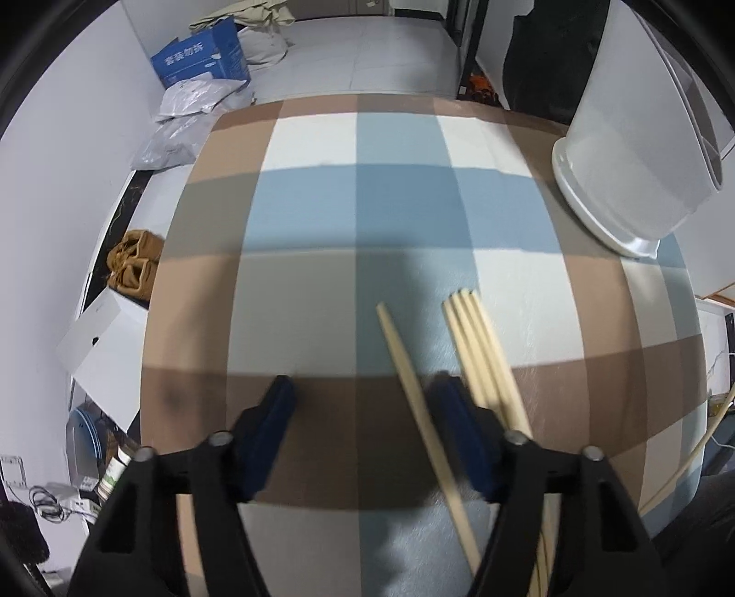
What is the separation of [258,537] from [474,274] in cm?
17.4

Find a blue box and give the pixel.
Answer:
(202, 55)

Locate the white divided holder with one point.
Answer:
[643,161]

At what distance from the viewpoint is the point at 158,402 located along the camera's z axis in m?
0.117

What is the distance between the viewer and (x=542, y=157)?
167 millimetres

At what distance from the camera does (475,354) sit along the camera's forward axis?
0.124 m

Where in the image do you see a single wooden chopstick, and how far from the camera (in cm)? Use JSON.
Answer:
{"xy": [414, 400], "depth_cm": 12.0}

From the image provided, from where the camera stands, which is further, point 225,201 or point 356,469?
point 225,201

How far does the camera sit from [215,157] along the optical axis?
0.167 metres

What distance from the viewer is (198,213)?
0.151 meters

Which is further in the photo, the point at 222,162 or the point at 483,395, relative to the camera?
the point at 222,162

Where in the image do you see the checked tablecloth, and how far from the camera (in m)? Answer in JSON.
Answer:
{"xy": [322, 294], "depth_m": 0.135}

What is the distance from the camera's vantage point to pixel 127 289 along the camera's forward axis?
50.4cm

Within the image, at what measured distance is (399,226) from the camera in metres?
0.146

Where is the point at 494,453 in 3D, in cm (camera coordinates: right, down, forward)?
(3.7, 4.1, 6.8)

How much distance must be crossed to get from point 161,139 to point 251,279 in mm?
986

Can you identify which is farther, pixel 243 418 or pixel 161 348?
pixel 161 348

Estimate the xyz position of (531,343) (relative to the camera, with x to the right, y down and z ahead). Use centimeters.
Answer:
(8.4, 1.5, 12.6)

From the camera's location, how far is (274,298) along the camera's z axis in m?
0.135

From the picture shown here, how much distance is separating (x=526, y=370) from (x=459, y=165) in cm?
13.3

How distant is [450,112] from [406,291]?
165 millimetres
